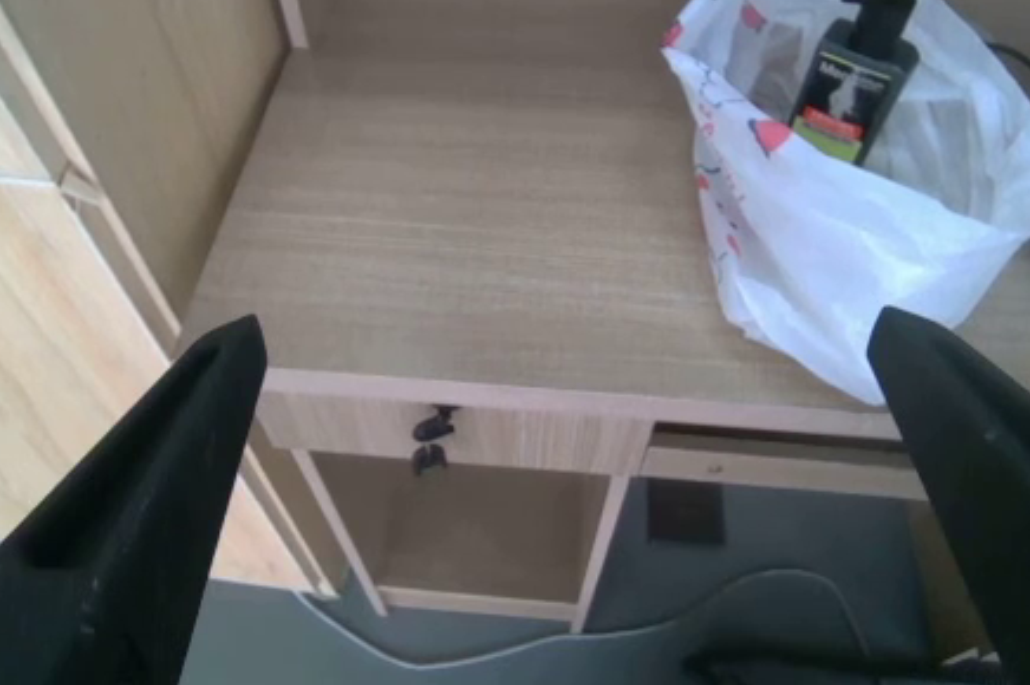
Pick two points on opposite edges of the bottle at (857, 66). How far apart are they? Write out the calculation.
Actual span: about 5.7 cm
Opposite edges: (819, 49), (900, 87)
Apparent span = sqrt((900 - 819)^2 + (87 - 49)^2) = 89 px
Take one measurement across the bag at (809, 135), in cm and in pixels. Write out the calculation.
Actual span: about 26.1 cm
Opposite edges: (679, 18), (983, 292)
Apparent span = sqrt((983 - 679)^2 + (292 - 18)^2) = 409 px
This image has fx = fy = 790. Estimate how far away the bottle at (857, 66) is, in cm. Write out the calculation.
Distance = focal length * actual span / apparent span = 790 * 5.7 / 89 = 50.6 cm
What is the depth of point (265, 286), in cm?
52.1
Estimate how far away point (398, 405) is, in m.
0.527
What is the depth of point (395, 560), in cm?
101.2
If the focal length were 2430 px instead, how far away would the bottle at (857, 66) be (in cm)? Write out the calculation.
Distance = focal length * actual span / apparent span = 2430 * 5.7 / 89 = 155.6 cm
